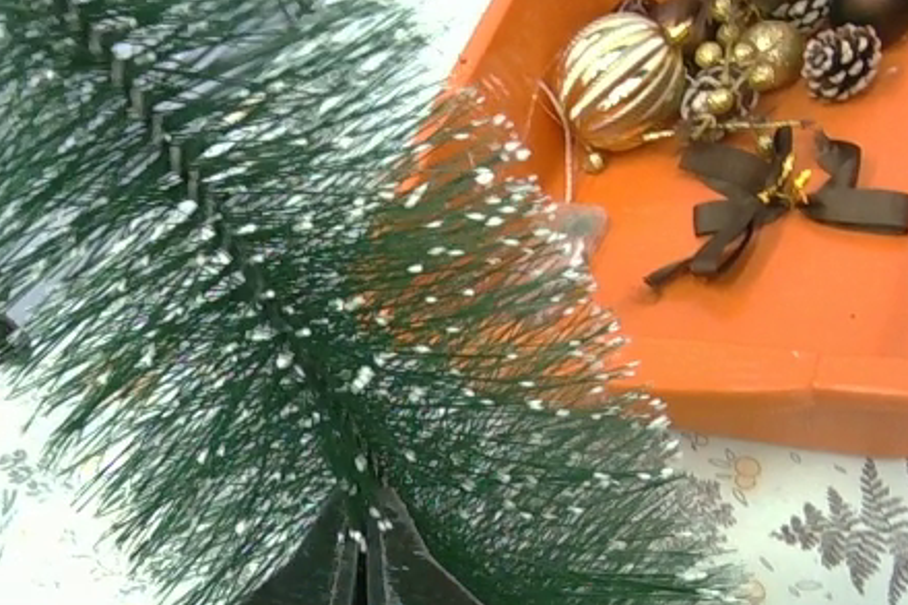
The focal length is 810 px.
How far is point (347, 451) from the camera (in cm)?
14.1
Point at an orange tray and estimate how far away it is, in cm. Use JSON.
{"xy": [840, 339], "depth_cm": 37.7}
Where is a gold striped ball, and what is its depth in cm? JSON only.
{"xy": [624, 79], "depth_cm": 45.0}
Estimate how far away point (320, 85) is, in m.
0.128
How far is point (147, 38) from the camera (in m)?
0.119
